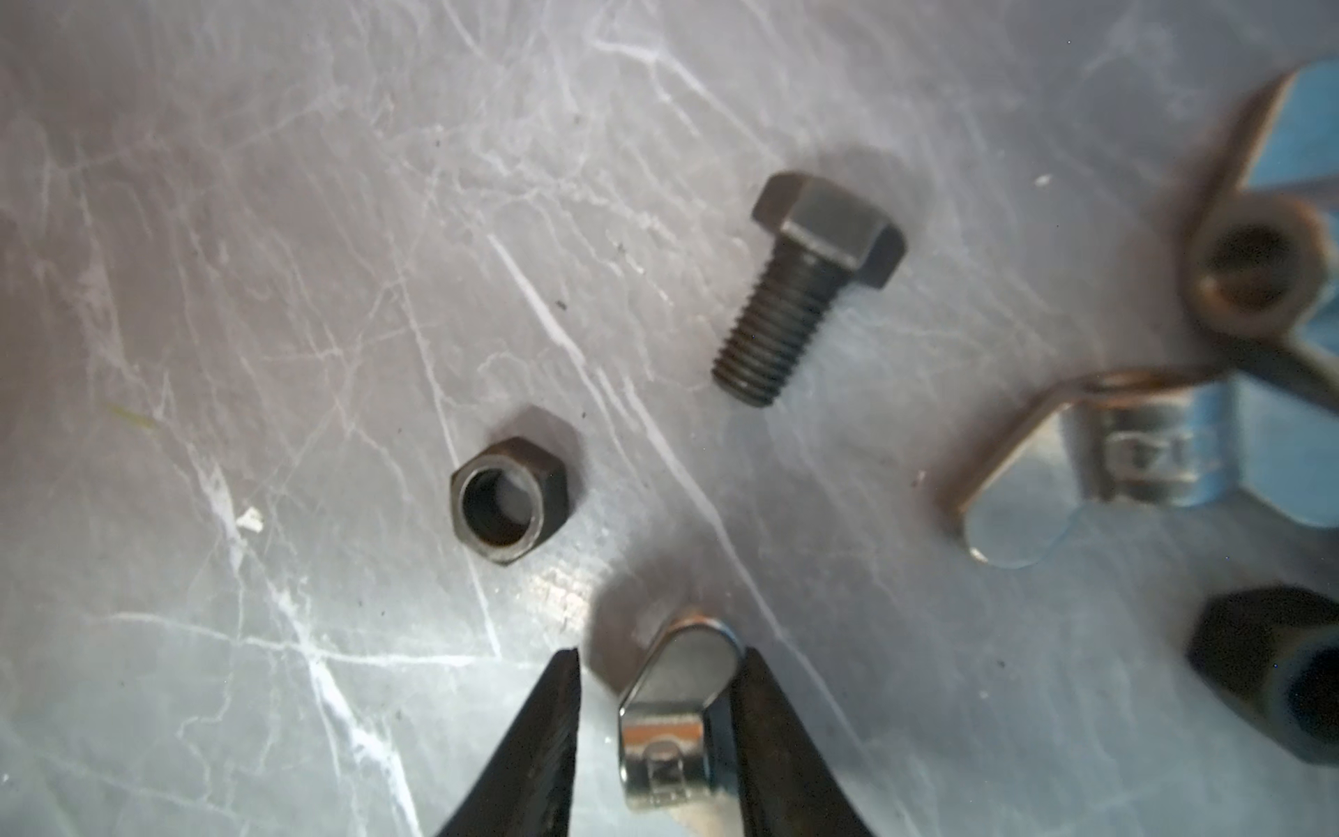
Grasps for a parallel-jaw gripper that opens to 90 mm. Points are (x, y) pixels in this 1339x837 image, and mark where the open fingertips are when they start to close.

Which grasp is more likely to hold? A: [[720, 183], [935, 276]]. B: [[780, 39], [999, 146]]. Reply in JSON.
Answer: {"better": "A", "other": "misses"}

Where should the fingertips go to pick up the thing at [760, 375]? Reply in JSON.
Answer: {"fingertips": [[683, 472], [862, 112]]}

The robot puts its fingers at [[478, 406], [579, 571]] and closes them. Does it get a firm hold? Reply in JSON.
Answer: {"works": true}

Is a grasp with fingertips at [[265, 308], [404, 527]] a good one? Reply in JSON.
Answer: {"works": false, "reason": "misses"}

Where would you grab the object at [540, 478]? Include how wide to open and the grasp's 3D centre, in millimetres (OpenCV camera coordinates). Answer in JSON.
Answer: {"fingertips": [[470, 398], [568, 591]], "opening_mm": 44, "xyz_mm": [-29, 17, 100]}

